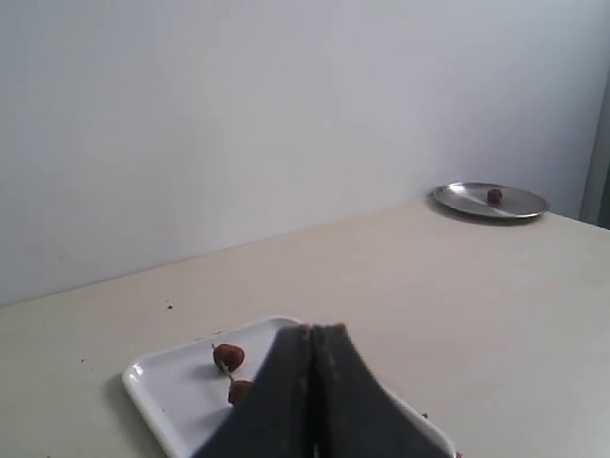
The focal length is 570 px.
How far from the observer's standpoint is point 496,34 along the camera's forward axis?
1.038 metres

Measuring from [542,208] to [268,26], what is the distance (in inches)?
23.31

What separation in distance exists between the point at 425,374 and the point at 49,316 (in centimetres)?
40.8

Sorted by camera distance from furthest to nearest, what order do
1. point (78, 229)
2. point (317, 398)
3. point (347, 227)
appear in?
1. point (347, 227)
2. point (78, 229)
3. point (317, 398)

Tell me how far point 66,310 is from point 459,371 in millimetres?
428

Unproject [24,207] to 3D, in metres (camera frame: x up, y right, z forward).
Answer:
(0.024, -0.313, 0.643)

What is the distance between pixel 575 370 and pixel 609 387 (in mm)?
33

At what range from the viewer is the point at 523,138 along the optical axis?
1.207m

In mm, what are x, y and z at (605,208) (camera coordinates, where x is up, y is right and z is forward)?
(52, 760, 1460)

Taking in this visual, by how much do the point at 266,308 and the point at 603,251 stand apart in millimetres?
522

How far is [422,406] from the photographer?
0.509 meters

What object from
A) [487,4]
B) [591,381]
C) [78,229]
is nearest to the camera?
[591,381]

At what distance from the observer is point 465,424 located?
490 millimetres

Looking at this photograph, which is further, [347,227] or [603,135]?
[603,135]

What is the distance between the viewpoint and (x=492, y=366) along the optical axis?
569mm

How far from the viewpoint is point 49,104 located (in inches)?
24.48

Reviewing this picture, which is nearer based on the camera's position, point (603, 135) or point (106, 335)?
point (106, 335)

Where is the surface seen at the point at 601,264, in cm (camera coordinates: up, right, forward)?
(-4.9, 41.2, 80.7)

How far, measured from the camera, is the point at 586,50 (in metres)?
1.235

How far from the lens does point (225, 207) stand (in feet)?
2.647

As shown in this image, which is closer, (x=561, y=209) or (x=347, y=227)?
(x=347, y=227)

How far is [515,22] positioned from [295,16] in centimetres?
50.2

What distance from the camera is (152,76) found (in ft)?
2.233
